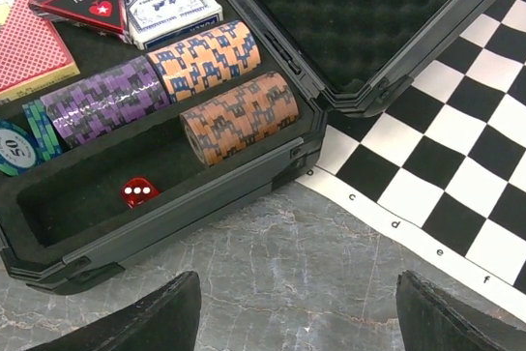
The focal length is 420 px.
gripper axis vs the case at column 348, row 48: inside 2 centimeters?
no
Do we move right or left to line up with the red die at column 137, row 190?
left
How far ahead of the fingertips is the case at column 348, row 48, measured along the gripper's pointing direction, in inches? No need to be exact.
8 inches
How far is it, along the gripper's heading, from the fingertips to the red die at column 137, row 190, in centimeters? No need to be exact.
10 centimeters
